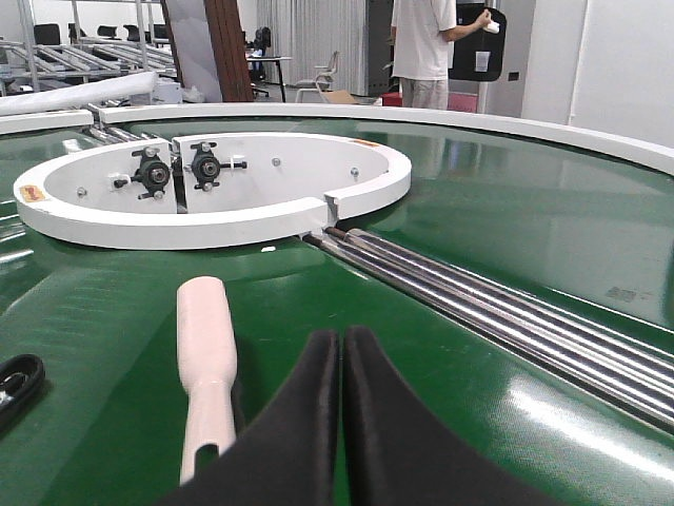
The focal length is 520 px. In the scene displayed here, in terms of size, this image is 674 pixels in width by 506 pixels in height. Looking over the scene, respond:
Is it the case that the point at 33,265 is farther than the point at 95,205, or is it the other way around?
the point at 95,205

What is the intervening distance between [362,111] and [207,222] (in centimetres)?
113.6

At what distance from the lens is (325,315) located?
0.497 meters

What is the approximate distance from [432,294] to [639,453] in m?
0.239

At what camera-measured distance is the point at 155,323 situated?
0.482 meters

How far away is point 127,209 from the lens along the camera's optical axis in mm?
1022

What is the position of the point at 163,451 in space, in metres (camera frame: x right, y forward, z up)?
(-0.112, 0.335, -0.139)

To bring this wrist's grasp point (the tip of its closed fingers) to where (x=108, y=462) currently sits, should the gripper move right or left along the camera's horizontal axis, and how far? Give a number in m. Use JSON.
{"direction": "left", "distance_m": 0.144}

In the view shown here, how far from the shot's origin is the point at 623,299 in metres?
0.536

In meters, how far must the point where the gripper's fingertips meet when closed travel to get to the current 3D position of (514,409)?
0.297

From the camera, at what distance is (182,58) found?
2.290m

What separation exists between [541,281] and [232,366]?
0.383 m

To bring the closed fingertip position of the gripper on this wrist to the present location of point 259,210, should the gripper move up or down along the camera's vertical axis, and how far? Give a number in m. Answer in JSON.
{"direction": "up", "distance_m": 0.061}

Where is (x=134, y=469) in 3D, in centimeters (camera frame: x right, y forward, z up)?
(-12.6, 32.2, -14.4)

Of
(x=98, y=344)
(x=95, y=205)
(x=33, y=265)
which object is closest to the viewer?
(x=98, y=344)

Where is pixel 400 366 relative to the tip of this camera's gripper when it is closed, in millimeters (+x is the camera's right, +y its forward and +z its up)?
(50, 300, -76)

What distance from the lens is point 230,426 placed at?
256 millimetres

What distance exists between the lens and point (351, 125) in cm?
154.4

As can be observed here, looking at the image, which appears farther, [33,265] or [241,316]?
[33,265]

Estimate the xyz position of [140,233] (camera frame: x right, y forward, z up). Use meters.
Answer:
(-0.235, 0.620, 0.002)

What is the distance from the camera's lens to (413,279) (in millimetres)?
573

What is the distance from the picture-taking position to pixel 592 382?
1.338ft

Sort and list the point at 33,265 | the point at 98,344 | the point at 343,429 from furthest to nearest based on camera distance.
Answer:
the point at 33,265 > the point at 98,344 > the point at 343,429

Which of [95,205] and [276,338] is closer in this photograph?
[276,338]

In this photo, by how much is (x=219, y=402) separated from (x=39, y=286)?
0.375 m

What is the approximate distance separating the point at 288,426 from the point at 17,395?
0.374 metres

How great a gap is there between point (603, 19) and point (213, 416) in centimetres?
360.7
